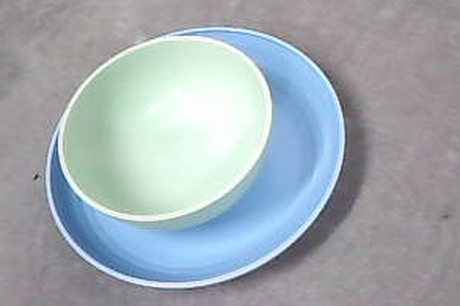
The breadth of the green bowl seen at column 165, row 127 is about 5.2 inches.
From where the picture was taken, the green bowl seen at column 165, row 127 is about 19.0 inches away.
The blue plate seen at column 219, row 251 has a depth from the camera of 17.2 inches.
